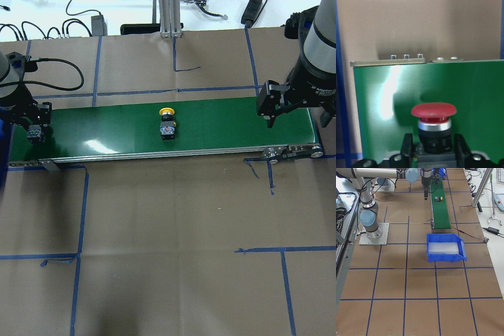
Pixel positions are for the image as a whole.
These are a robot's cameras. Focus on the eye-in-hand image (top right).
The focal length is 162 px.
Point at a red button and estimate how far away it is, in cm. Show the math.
Position in the image: (433, 111)
Opposite edges: (411, 112), (455, 112)
Apparent size = 455 − 411 = 44 px
Actual size ≈ 4.0 cm
Depth = focal length × actual size ÷ apparent size = 162 × 4.0 ÷ 44 = 14.7 cm
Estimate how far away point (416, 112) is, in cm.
14.1
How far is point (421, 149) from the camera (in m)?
0.141
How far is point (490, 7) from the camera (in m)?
0.226
